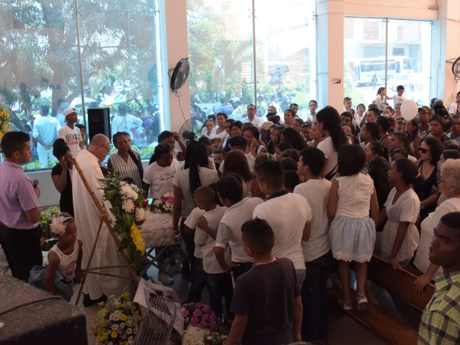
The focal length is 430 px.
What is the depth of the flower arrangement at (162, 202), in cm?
450.8
